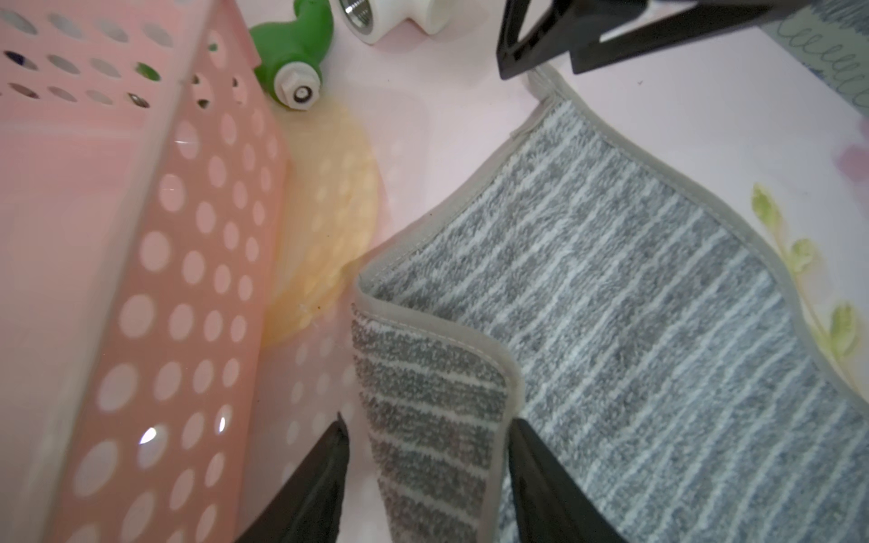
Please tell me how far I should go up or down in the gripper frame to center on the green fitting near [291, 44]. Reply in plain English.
The gripper's vertical error to the green fitting near [291, 44], expressed in its own frame, is 111 mm up.
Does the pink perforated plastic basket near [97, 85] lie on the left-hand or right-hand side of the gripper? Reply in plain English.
The side of the gripper that the pink perforated plastic basket is on is the left.
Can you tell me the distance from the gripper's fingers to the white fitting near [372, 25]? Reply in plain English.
The white fitting near [372, 25] sits 188 mm from the gripper's fingertips.
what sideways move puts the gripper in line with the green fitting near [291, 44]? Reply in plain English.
The left-right offset of the green fitting near [291, 44] with respect to the end effector is 67 mm to the left.
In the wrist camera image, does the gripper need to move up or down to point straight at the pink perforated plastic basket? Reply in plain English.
From the wrist cam's viewpoint, getting the tool on the pink perforated plastic basket means going up.
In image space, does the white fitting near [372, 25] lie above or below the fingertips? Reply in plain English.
In the frame, the white fitting near [372, 25] is above the fingertips.
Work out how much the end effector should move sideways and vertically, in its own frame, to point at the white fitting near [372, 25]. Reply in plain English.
The sideways and vertical offset from the gripper's axis to the white fitting near [372, 25] is 31 mm to the left and 122 mm up.
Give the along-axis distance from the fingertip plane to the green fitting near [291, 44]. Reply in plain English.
The remaining forward travel before the fingers are even with the green fitting near [291, 44] is 113 mm.
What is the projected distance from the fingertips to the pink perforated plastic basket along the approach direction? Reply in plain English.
The forward distance from the fingertips along the gripper's axis to the pink perforated plastic basket is 83 mm.
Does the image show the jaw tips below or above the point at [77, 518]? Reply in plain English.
The jaw tips appear above the point at [77, 518] in the image.
